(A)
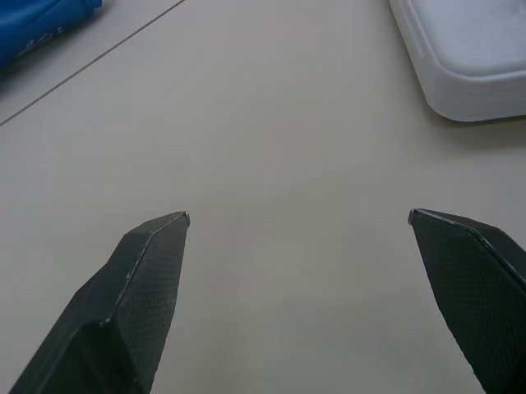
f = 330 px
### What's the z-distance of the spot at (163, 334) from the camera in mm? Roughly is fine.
approx. 76 mm

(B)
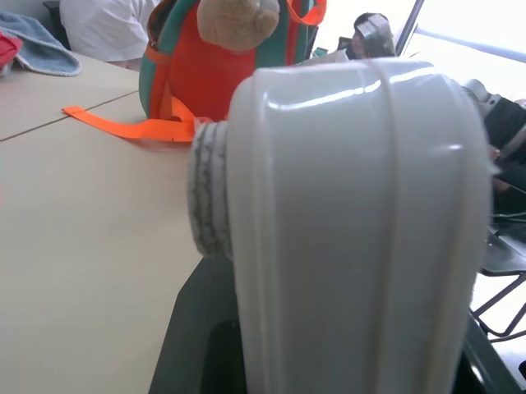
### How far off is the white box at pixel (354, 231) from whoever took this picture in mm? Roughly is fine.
approx. 53 mm

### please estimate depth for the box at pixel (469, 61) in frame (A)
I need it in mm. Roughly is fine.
approx. 129 mm

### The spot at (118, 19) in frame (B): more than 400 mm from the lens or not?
yes

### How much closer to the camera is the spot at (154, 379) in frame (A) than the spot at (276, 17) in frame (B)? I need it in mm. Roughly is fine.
220 mm

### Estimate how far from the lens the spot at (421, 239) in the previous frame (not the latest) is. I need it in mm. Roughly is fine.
approx. 95 mm

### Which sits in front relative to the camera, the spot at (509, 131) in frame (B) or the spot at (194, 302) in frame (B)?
the spot at (194, 302) in frame (B)

